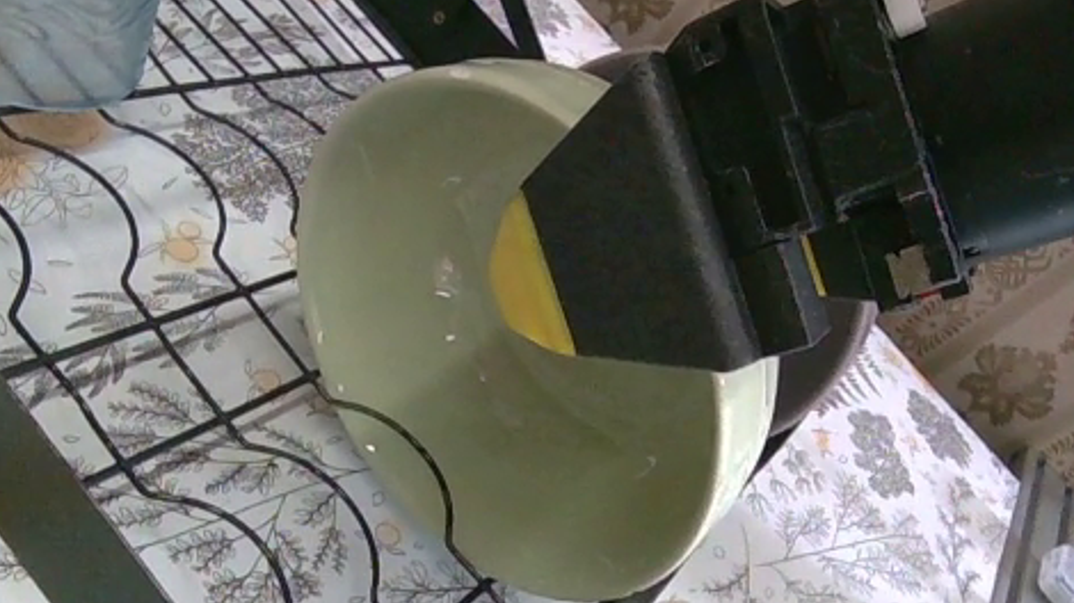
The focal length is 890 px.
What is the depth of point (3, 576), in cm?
23.1
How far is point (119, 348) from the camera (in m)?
0.288
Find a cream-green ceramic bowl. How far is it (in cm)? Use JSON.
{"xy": [588, 469], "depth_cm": 27.7}
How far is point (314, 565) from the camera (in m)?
0.284
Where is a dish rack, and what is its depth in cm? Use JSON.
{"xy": [131, 487], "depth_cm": 26.5}
